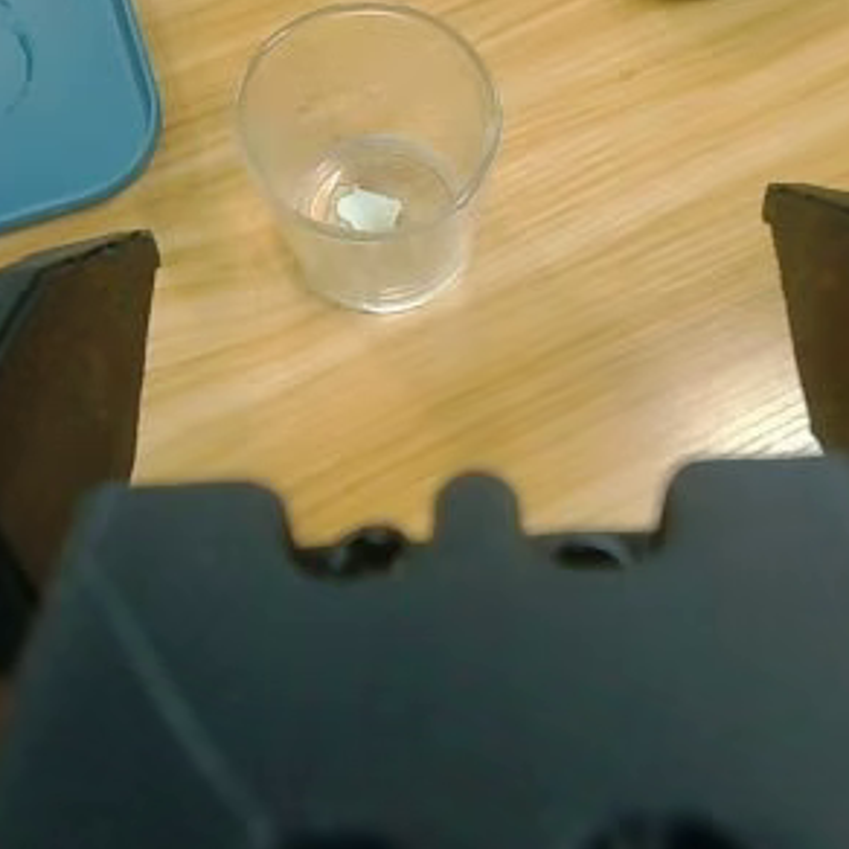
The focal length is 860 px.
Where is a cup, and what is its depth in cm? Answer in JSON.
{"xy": [370, 120], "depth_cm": 32.2}
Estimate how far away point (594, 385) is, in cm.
29.8
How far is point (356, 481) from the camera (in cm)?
28.6
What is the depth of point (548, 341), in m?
0.302
